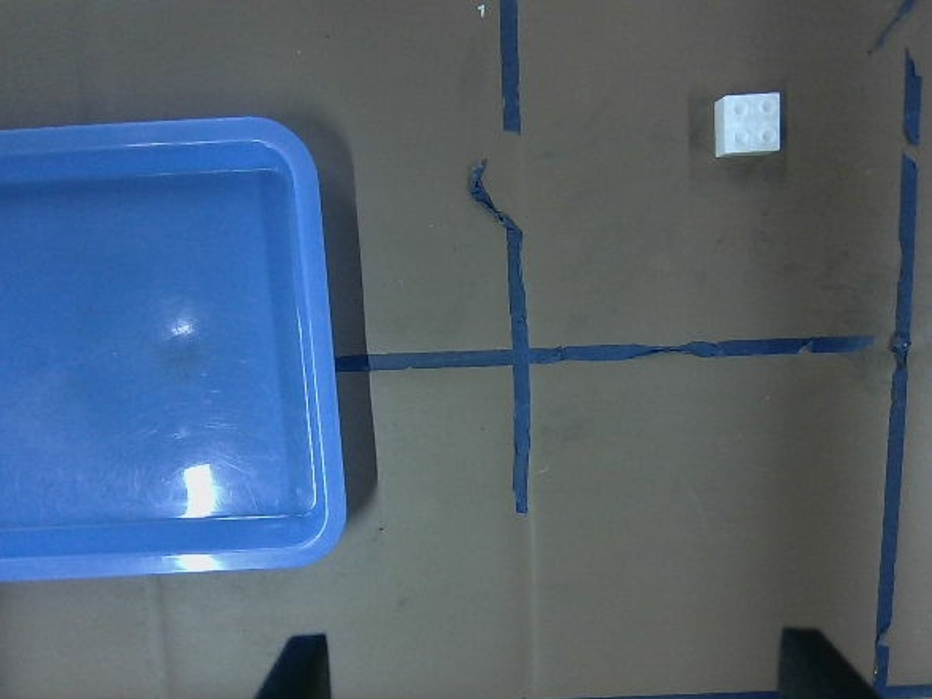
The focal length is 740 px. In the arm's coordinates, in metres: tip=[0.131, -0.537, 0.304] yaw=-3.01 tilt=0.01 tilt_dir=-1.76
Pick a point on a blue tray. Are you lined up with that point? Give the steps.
Blue tray: at (162, 436)
Where the gripper would land: (514, 422)
Offset right in the picture ≈ -0.223 m
Offset up in the picture ≈ -0.004 m
Picture right, in the arm's axes = (cos(yaw), sin(yaw)) = (cos(-3.01), sin(-3.01)) = (-0.991, -0.131)
Picture up, in the arm's axes = (-sin(yaw), cos(yaw)) = (0.131, -0.991)
Move = offset right × picture right + offset up × picture up = -0.223 × (-0.991, -0.131) + (-0.004) × (0.131, -0.991) = (0.220, 0.033) m
Goal = tip + move = (0.131, -0.537) + (0.220, 0.033) = (0.351, -0.504) m
Length of the move = √(0.220² + 0.033²) = 0.222 m
Lined up (within 0.02 m)? 0.222 ≥ 0.02, so no
